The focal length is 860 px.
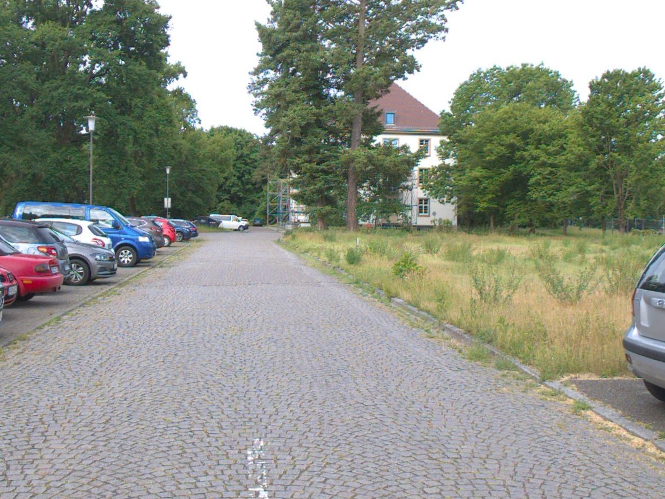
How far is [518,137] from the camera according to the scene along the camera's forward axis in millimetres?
75883

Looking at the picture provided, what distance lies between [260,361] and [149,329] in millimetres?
3218

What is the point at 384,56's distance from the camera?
68.2 meters

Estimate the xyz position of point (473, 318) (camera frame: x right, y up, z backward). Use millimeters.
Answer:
(1966, -916, -12244)

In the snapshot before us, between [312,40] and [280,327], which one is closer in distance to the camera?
[280,327]

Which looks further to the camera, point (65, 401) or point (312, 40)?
point (312, 40)

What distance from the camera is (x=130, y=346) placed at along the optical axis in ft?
33.6

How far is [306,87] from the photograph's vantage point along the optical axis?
70026 millimetres

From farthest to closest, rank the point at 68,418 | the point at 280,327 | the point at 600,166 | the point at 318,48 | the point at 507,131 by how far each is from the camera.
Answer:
1. the point at 507,131
2. the point at 318,48
3. the point at 600,166
4. the point at 280,327
5. the point at 68,418

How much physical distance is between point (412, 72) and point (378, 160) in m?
7.36

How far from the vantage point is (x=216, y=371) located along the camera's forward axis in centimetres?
865

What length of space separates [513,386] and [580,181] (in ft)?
177

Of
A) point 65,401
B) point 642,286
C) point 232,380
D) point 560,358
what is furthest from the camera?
point 560,358

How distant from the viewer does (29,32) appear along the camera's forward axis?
74.1 m

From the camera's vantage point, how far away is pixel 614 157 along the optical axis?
58.2 meters

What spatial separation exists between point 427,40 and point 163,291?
172 ft

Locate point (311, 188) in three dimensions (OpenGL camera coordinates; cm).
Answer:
(-166, 464, -6903)

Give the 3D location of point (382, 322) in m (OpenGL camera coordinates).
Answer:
(0.76, -1.07, -13.38)

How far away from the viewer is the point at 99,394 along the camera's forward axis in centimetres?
748

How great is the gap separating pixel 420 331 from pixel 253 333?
2.61 m

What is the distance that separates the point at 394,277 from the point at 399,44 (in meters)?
49.7

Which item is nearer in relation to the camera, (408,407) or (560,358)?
(408,407)

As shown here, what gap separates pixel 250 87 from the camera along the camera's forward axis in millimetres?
73325
